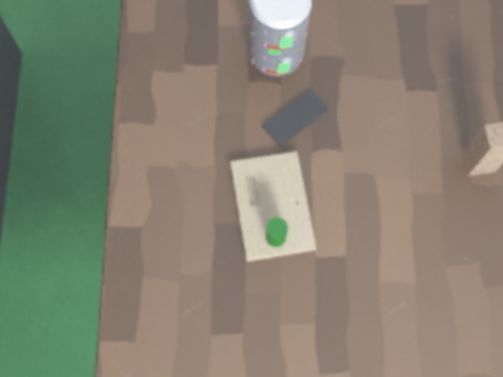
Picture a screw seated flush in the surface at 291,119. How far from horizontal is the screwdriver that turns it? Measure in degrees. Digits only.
90
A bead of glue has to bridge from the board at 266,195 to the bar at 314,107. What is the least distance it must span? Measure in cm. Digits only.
1.2
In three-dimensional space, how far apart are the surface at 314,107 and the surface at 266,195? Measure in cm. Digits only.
12.6
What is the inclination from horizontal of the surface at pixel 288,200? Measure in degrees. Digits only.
1
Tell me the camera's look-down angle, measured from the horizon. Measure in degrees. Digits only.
72
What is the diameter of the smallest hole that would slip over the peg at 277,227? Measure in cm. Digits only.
2.4
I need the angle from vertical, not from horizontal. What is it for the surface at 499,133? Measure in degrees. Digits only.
90
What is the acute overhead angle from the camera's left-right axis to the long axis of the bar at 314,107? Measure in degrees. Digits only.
39
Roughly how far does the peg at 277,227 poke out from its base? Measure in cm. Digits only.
4.0
